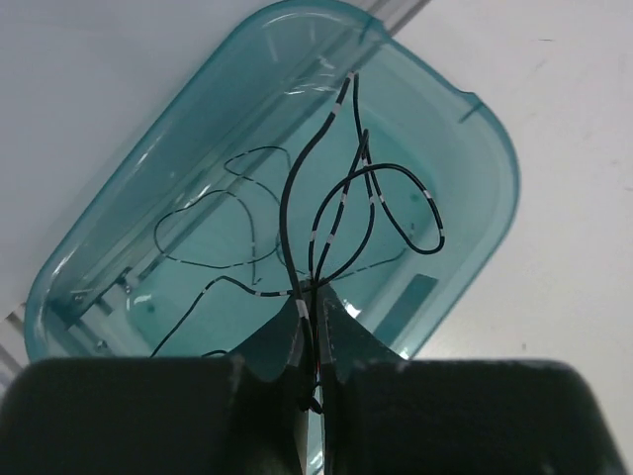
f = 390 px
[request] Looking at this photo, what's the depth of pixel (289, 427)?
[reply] 5.4 centimetres
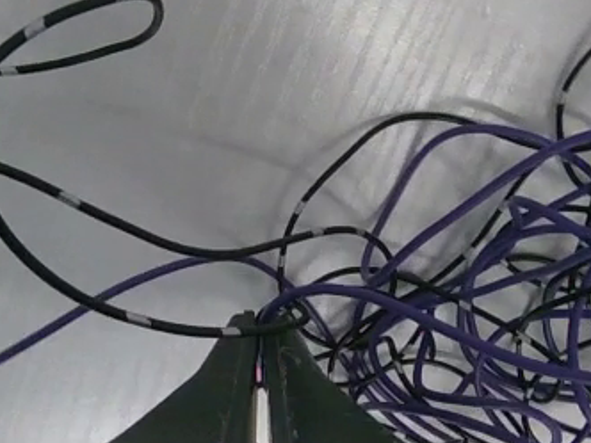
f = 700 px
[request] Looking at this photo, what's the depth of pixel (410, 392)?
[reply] 16.3 centimetres
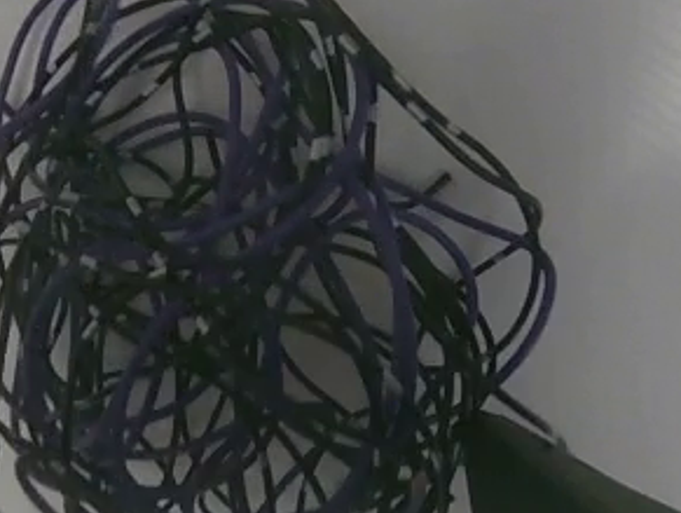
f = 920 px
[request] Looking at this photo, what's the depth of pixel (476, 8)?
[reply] 19.5 centimetres
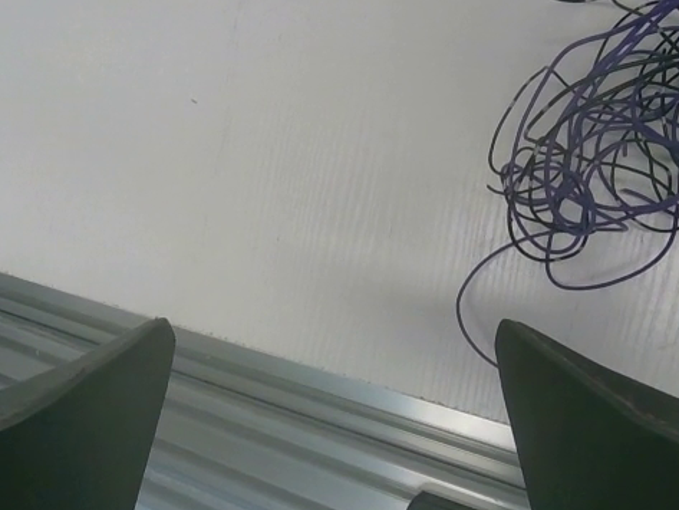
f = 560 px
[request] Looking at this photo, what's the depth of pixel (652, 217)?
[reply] 27.6 centimetres
